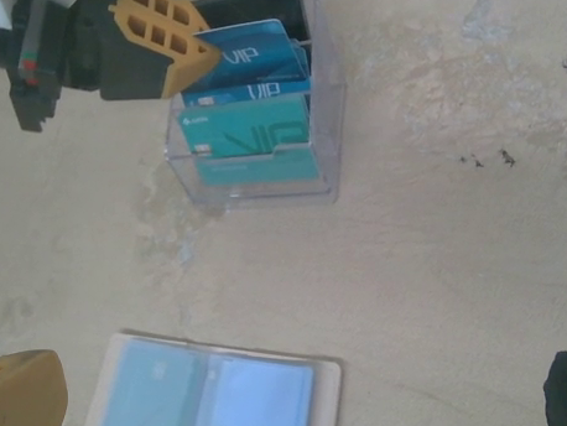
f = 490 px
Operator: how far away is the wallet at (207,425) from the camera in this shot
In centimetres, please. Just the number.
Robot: 28.3
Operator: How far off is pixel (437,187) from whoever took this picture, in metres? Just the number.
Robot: 0.288
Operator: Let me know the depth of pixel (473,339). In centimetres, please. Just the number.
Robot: 24.9
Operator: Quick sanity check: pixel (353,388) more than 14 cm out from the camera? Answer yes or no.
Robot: Yes.
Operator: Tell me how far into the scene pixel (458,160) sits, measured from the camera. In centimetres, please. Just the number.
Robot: 28.9
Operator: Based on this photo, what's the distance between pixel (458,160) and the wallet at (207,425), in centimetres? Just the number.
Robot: 21.4
